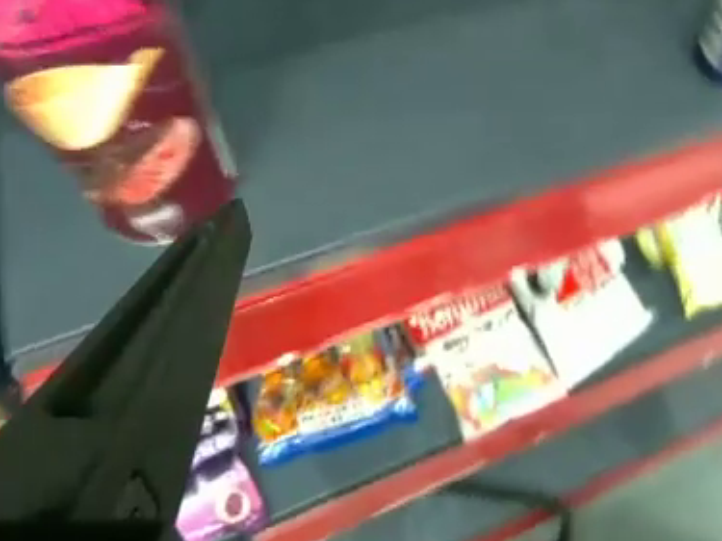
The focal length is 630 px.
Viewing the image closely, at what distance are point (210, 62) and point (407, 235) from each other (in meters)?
0.17

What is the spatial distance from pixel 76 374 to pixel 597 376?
0.65 metres

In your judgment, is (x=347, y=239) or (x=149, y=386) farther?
(x=347, y=239)

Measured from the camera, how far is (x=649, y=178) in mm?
302

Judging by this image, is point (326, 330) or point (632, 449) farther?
point (632, 449)

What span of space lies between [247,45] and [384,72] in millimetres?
83

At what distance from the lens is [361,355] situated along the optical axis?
65.3 centimetres

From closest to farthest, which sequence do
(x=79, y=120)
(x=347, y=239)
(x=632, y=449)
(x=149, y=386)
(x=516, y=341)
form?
1. (x=149, y=386)
2. (x=79, y=120)
3. (x=347, y=239)
4. (x=516, y=341)
5. (x=632, y=449)

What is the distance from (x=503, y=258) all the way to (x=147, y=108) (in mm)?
167

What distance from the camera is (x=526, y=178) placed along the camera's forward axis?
29.7 cm

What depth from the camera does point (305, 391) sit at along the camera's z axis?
63.6 centimetres

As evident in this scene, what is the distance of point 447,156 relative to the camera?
0.31m

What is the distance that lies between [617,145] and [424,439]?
1.344 ft

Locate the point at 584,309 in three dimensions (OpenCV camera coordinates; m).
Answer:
(0.253, 0.044, 0.686)

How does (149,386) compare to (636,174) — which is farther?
(636,174)

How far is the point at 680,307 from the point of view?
0.71 metres

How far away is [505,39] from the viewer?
35.8 cm

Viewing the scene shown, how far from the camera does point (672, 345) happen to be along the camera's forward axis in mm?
692

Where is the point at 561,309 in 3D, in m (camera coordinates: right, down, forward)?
(0.222, 0.043, 0.674)

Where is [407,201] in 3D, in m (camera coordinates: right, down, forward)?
(0.022, -0.032, 0.295)

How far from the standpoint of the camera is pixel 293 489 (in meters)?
0.62

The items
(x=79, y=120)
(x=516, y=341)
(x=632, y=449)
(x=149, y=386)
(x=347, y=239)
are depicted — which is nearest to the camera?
(x=149, y=386)

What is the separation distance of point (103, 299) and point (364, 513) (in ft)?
1.41
